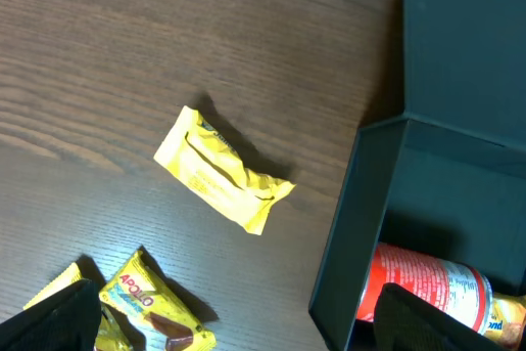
Quick check: fingertips to the box near (449, 195), along the approach axis, how far? I need it in cm.
Answer: about 20.6 cm
What left-right shift would put the TCP in line with the box near (449, 195)? I need it in cm.
Answer: right: 20.5 cm
you're the gripper. is the can near (442, 281) less than 9 cm from your fingertips? Yes or no?
Answer: no
Left or right: where is the yellow Apollo snack packet near (197, 156) relative to the jaws?
Answer: left
Depth reading at the yellow Apollo snack packet near (197, 156)? I need it in cm.
Answer: about 27.3 cm
